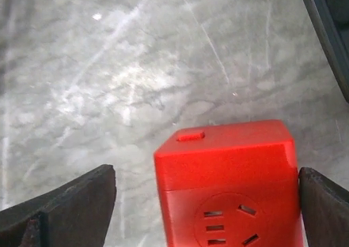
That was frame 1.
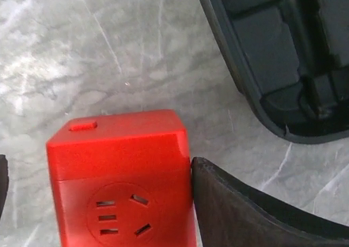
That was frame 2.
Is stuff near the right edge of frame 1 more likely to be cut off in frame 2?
no
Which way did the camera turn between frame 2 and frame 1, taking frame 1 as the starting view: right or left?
right
